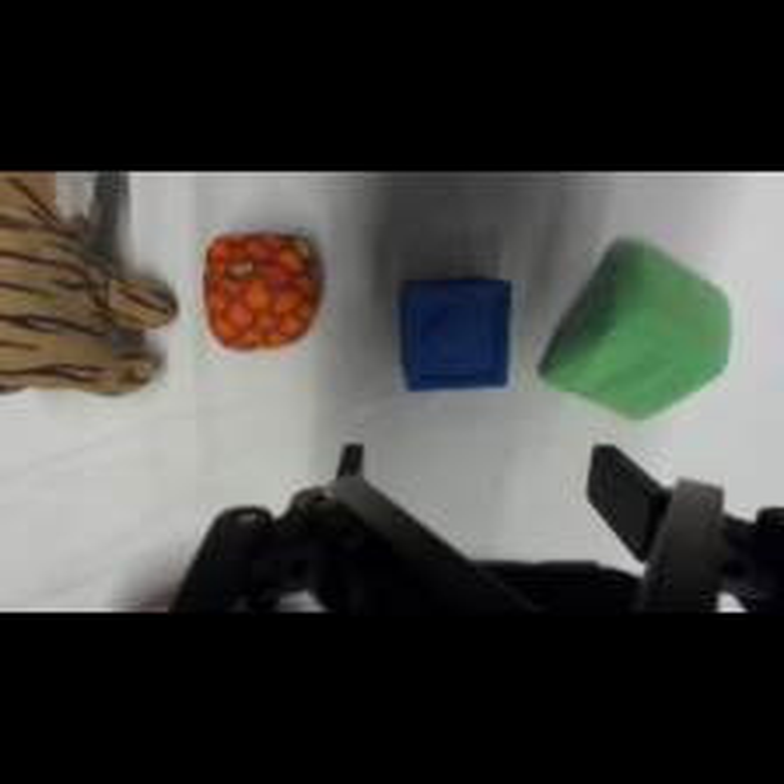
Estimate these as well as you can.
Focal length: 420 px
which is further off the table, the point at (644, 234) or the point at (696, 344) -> The point at (696, 344).
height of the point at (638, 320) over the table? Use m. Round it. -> 0.04 m.
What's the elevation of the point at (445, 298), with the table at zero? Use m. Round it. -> 0.05 m.
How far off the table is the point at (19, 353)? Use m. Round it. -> 0.07 m.
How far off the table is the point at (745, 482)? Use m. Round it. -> 0.00 m.
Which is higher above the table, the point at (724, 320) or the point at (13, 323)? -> The point at (13, 323).
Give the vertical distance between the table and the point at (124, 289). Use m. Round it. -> 0.03 m.
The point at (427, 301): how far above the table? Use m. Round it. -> 0.05 m.
